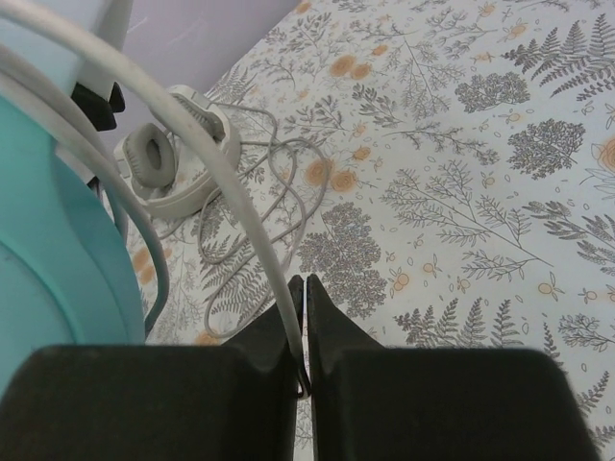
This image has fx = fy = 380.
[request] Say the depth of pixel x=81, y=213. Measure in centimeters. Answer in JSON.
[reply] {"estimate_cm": 8.1}
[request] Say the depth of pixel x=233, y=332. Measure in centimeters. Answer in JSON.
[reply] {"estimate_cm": 40.4}
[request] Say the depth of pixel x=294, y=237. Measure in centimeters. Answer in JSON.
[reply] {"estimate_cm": 42.3}
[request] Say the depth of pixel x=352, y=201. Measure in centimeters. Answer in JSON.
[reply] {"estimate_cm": 40.7}
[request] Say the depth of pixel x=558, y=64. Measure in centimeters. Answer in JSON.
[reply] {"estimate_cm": 35.6}
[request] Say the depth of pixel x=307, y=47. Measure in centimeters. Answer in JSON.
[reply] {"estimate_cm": 59.9}
